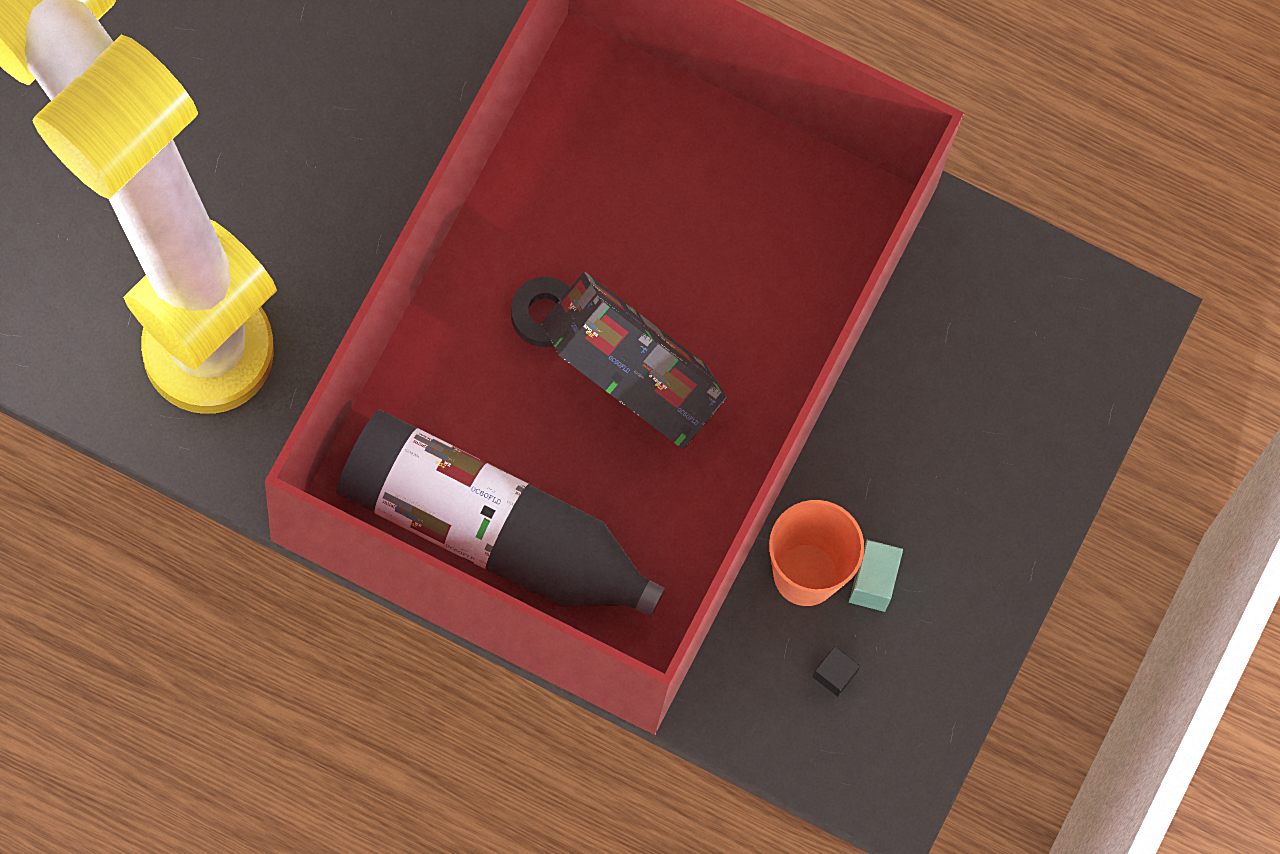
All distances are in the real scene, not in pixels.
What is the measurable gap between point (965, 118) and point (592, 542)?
115.7 centimetres

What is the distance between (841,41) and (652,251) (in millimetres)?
902

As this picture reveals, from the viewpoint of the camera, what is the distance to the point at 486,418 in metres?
4.273

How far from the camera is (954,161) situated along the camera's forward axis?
5127mm

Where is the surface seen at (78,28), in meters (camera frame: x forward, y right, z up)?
(3.813, -0.470, 0.334)

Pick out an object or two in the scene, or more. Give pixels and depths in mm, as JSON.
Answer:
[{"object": "box", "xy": [633, 360], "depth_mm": 4158}]

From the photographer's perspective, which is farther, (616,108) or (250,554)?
(250,554)

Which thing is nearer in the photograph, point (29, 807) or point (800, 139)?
point (800, 139)

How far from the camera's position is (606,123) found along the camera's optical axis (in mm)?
4357

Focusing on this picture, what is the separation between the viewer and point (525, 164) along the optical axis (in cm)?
434.1

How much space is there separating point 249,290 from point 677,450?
1.501ft

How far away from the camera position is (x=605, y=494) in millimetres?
4260

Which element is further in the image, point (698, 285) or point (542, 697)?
point (542, 697)

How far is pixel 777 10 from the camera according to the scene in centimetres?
516.4

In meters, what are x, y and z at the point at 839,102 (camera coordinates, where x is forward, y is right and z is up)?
(4.253, 0.186, 0.303)

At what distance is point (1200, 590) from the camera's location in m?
4.564

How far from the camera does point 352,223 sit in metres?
4.320

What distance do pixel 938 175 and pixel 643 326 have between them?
32.2 centimetres
